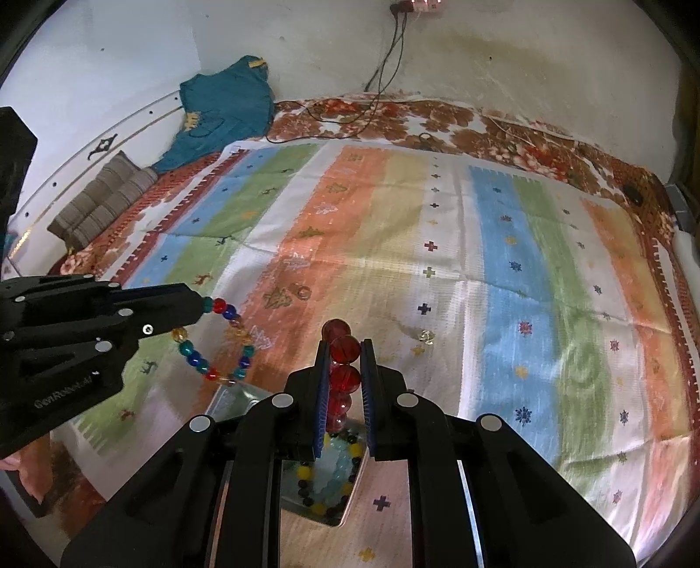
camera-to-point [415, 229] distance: 418 mm.
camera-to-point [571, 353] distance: 261 mm.
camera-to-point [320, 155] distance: 608 mm.
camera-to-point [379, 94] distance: 794 mm.
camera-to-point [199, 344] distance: 305 mm.
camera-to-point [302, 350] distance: 305 mm.
